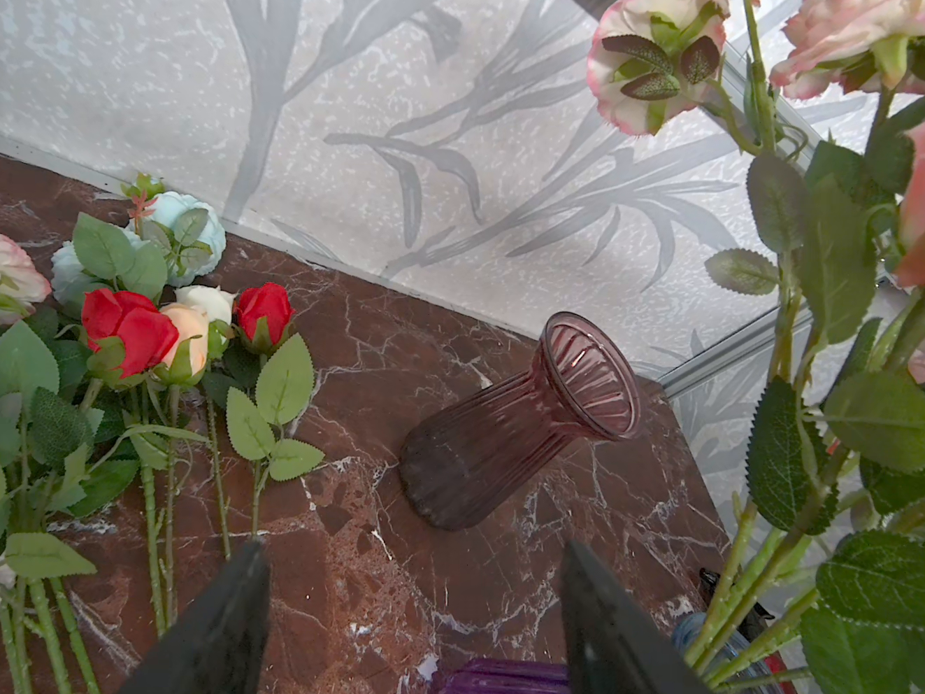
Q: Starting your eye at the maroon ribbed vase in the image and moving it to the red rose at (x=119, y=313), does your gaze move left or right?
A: left
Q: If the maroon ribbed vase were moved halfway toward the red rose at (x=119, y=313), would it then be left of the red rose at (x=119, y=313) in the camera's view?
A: no
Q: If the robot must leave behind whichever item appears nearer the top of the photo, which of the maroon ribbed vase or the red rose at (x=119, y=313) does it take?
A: the maroon ribbed vase
